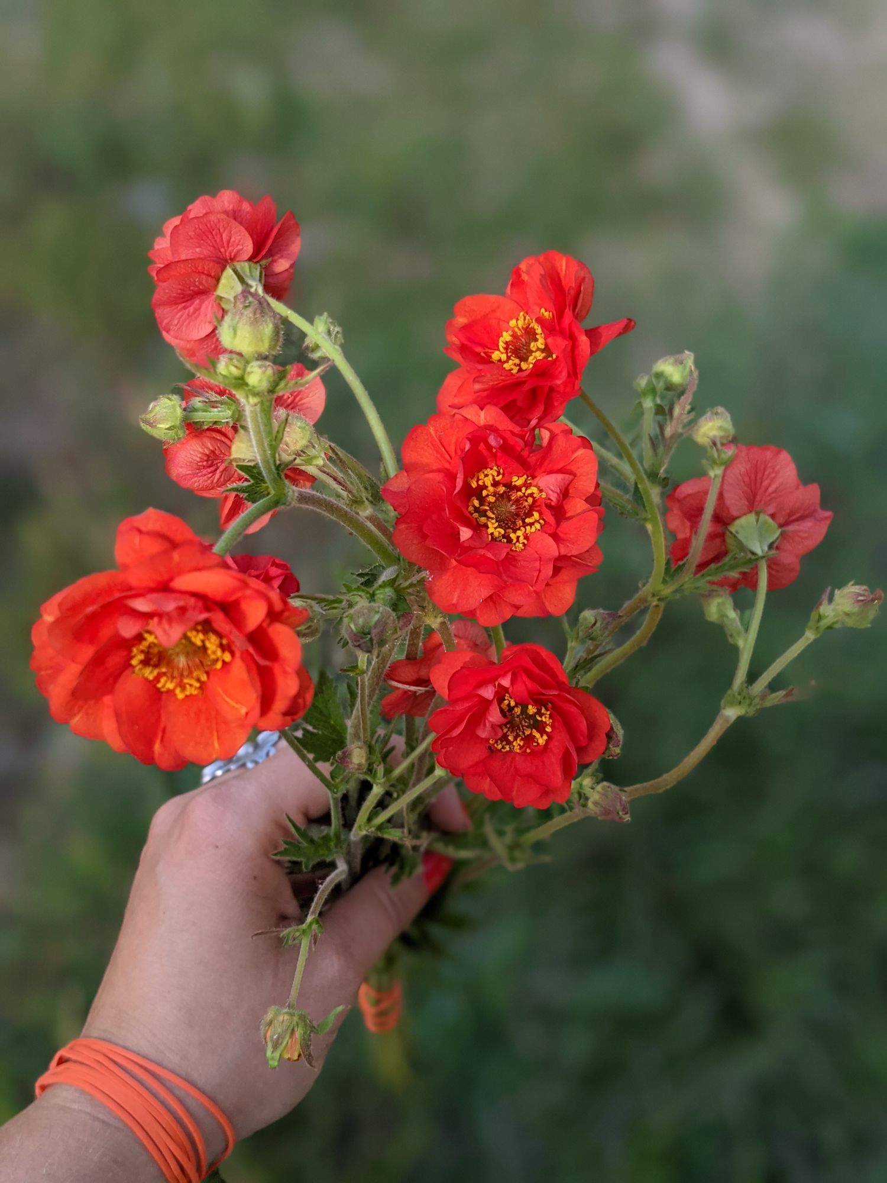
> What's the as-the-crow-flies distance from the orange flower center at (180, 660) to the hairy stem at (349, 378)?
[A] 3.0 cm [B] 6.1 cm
[B] 6.1 cm
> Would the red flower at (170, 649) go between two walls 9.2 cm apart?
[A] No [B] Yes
[B] Yes
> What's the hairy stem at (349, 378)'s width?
0.2 cm
